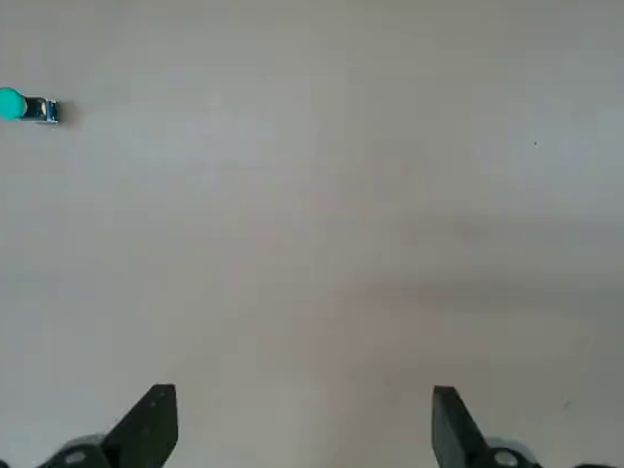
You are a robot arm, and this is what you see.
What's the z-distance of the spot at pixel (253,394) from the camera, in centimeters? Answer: Maybe 66 centimeters.
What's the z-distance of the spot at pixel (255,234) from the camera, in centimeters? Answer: Maybe 63 centimeters.
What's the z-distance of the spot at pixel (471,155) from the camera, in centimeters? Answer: Maybe 59 centimeters.
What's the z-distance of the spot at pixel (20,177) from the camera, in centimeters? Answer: Maybe 64 centimeters.
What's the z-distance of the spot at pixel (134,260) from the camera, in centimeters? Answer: Maybe 65 centimeters.
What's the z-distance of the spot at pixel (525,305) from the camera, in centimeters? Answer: Maybe 61 centimeters.
